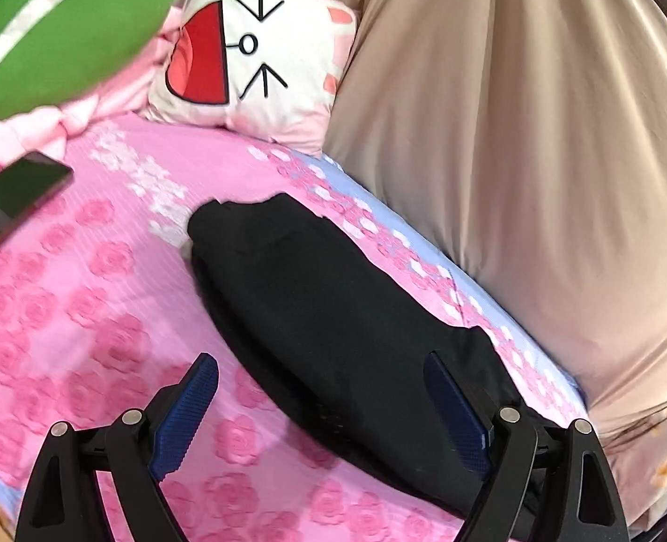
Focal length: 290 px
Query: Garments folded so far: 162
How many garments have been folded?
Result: So far, 162 garments have been folded.
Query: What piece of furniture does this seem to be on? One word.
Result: Bed
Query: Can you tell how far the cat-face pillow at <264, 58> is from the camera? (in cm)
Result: 35.7 cm
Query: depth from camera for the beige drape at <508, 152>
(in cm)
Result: 40.8 cm
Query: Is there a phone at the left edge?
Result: Yes, a dark phone is partly visible at the left edge.
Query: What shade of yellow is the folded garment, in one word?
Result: Black
